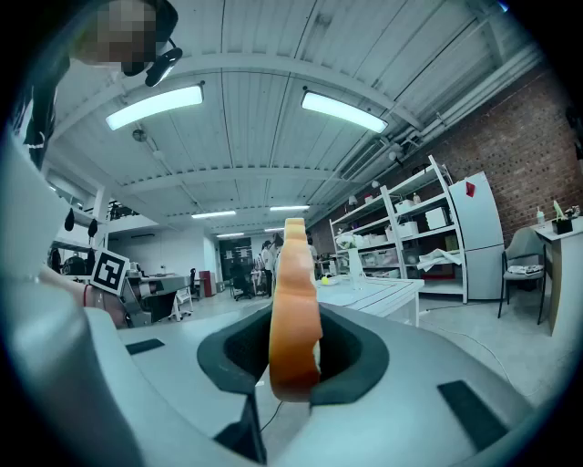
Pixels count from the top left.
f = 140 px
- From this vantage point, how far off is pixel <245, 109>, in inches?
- 55.8 inches.
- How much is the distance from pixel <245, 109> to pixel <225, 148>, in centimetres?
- 81.3 centimetres.
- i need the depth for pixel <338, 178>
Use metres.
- 3.207 metres.
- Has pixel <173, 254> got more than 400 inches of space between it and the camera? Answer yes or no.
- No.
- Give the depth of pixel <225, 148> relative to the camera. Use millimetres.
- 2007 millimetres.
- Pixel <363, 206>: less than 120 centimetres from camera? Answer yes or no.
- No.
